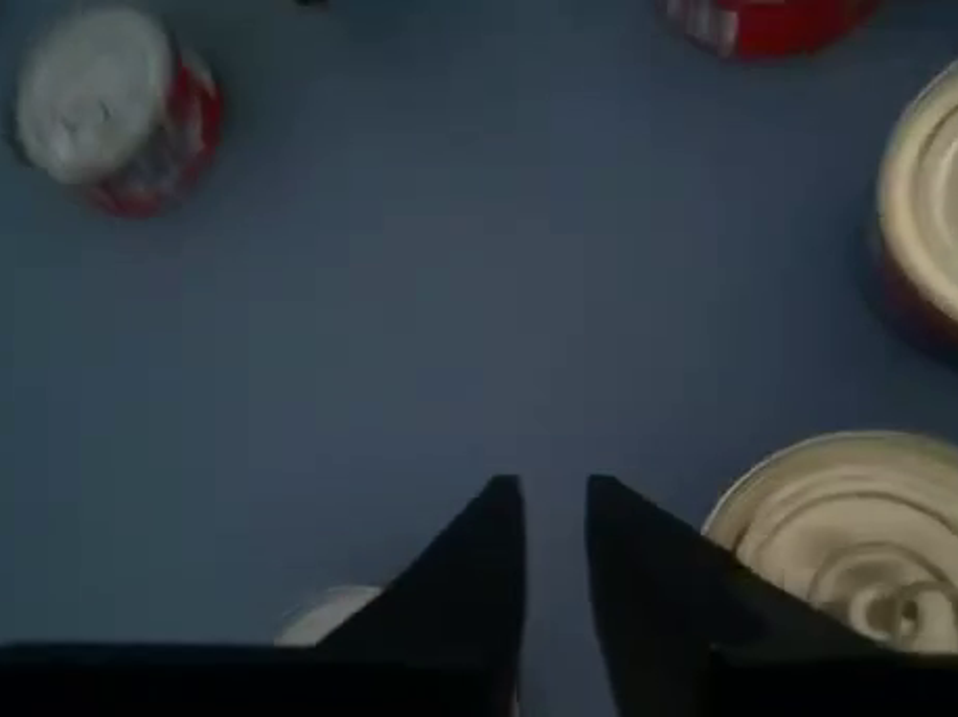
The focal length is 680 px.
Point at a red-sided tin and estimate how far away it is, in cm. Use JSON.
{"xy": [118, 107], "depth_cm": 27.4}
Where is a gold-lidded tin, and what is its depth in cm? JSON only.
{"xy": [875, 519], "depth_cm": 16.0}
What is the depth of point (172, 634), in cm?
25.8
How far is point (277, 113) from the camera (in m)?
0.29
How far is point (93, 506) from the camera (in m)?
0.28
